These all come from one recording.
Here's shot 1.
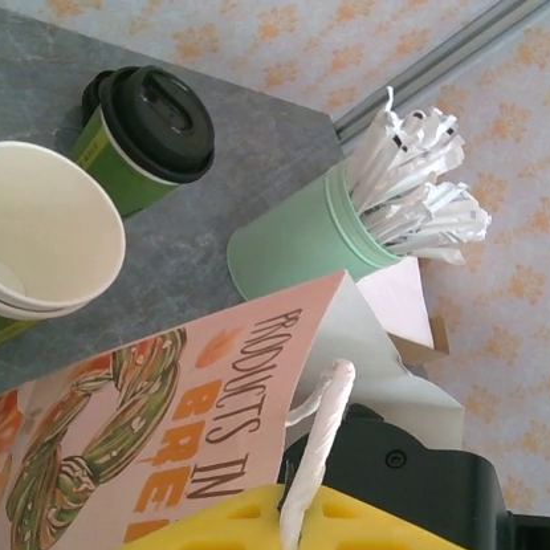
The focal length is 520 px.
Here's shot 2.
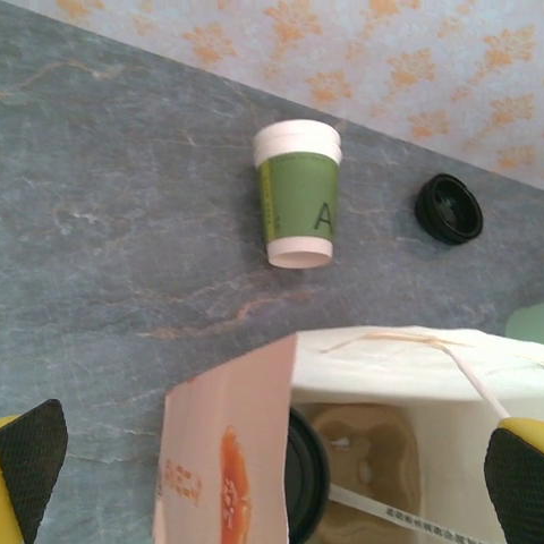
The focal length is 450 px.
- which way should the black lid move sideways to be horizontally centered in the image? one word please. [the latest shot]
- Left
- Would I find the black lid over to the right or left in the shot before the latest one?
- Left
